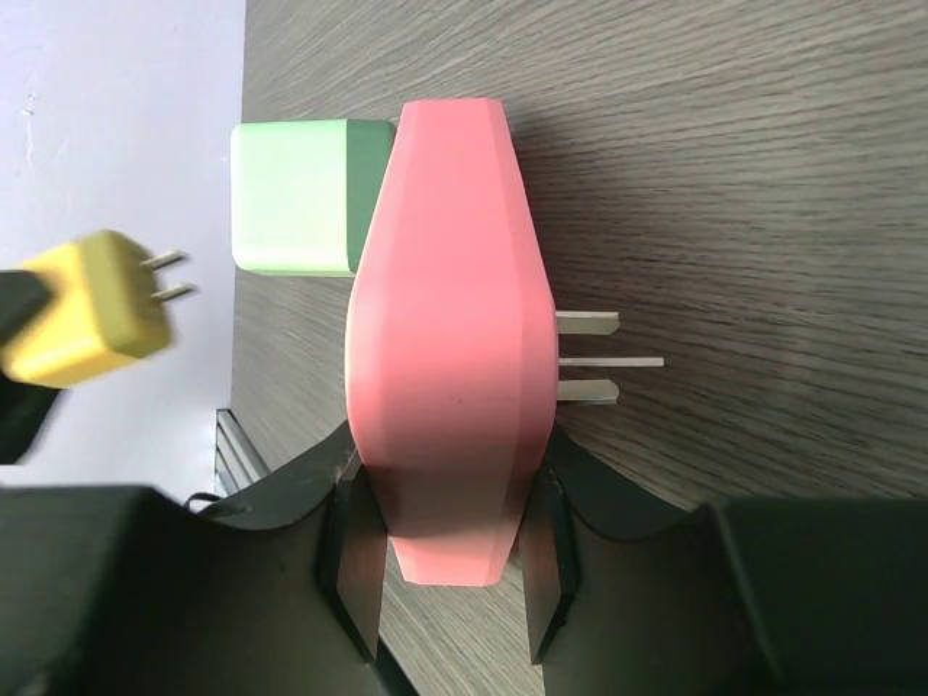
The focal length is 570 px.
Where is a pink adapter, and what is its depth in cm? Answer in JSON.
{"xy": [448, 350], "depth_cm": 8.4}
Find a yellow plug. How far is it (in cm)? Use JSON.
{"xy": [92, 308], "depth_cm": 18.3}
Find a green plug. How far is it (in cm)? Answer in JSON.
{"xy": [306, 195], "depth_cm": 15.3}
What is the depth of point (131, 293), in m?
0.189
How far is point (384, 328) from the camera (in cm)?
8.4
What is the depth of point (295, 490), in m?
0.085
